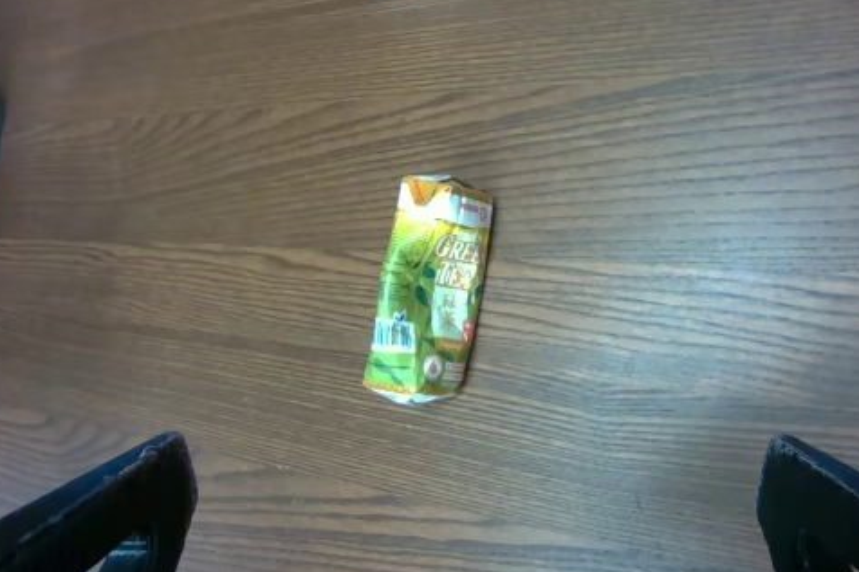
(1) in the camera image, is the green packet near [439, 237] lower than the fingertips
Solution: No.
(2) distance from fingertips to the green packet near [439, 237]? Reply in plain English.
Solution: About 10.4 inches from the green packet near [439, 237].
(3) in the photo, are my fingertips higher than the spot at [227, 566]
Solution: Yes.
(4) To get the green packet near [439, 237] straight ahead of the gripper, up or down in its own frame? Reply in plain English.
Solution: It's down in the gripper's frame.
